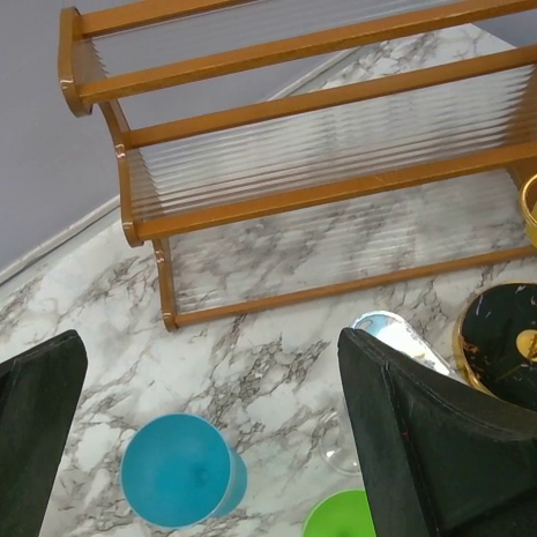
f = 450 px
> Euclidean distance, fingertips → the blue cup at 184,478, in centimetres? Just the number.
29
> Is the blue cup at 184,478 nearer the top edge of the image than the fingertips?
no
